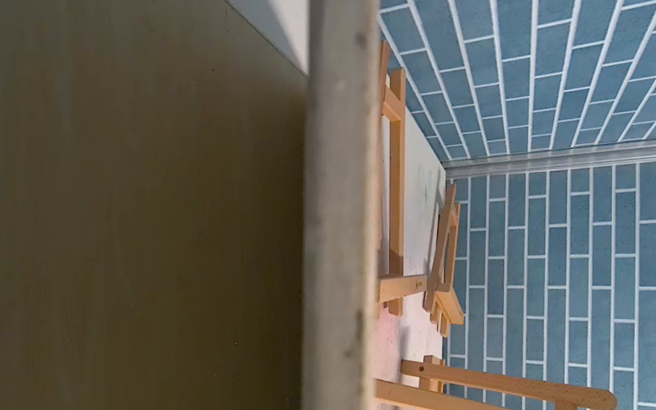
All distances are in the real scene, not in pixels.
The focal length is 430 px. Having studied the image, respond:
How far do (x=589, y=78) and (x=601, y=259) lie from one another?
42.4cm

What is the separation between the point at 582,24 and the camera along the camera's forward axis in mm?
544

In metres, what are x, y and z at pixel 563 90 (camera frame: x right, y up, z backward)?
(0.368, 0.159, -0.708)

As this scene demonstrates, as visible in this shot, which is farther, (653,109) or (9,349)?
(653,109)

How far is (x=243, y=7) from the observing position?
28.0 centimetres

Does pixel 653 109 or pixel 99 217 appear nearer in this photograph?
pixel 99 217

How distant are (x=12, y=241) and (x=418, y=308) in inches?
24.27

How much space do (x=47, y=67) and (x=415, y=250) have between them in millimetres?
567

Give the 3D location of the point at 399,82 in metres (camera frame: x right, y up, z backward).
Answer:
(0.075, 0.115, -0.478)

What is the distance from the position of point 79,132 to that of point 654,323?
1050 mm

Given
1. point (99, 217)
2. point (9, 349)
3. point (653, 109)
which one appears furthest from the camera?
point (653, 109)

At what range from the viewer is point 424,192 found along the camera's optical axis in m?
0.72

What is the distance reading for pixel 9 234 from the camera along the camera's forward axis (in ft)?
0.47

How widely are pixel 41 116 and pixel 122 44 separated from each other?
49 mm

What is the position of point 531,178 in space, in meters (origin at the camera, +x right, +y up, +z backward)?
(0.459, 0.047, -0.987)

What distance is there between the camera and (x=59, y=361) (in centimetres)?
15.0

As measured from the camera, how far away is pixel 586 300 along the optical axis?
90.5 centimetres

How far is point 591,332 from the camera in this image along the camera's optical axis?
35.02 inches

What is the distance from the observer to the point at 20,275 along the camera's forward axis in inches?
5.63

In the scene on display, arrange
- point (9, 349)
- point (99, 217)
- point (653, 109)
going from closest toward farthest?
point (9, 349) < point (99, 217) < point (653, 109)

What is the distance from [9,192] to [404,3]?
0.45 m

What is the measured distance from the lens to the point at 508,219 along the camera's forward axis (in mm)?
987
